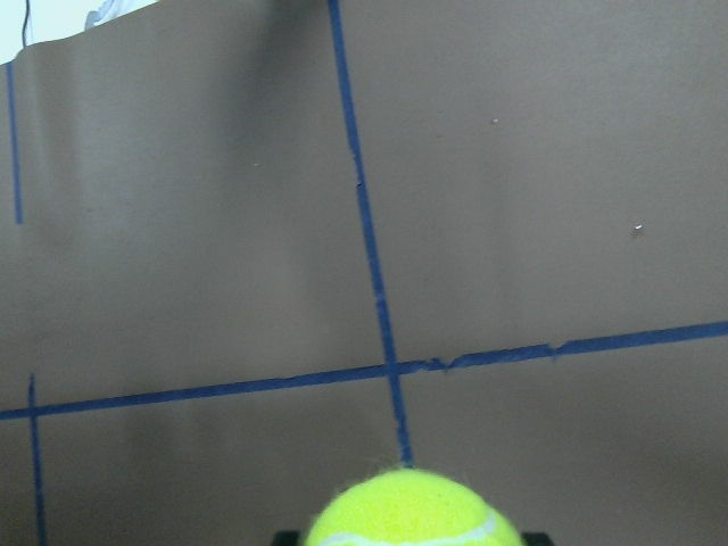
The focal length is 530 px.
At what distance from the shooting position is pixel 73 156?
56.3 centimetres

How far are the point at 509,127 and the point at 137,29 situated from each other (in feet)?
1.31

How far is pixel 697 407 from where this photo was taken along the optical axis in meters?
0.37

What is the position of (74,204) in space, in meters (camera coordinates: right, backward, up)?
(-0.308, -0.557, 0.071)

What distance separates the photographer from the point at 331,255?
18.16 inches

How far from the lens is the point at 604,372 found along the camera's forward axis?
38.7cm

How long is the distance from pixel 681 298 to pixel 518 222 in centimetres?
12.7

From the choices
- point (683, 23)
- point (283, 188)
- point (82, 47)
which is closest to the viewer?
point (683, 23)

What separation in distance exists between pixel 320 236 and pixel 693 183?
11.49 inches

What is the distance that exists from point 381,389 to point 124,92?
40.3 centimetres

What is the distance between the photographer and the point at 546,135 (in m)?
0.41

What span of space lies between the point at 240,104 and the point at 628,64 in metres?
0.34

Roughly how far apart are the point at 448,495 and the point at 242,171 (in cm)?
41.8

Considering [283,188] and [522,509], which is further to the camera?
[283,188]

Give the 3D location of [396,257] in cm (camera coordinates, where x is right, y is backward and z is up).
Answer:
(2.6, -44.3, 1.2)

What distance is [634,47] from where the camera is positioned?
15.65 inches

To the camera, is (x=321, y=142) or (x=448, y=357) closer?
(x=448, y=357)

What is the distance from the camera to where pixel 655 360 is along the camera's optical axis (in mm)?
377

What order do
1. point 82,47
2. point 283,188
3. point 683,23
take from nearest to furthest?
point 683,23 < point 283,188 < point 82,47

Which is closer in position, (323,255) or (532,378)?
(532,378)

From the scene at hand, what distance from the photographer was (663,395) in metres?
0.37

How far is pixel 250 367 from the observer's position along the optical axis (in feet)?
1.57

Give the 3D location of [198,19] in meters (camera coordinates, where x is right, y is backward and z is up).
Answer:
(-0.166, -0.524, 0.251)
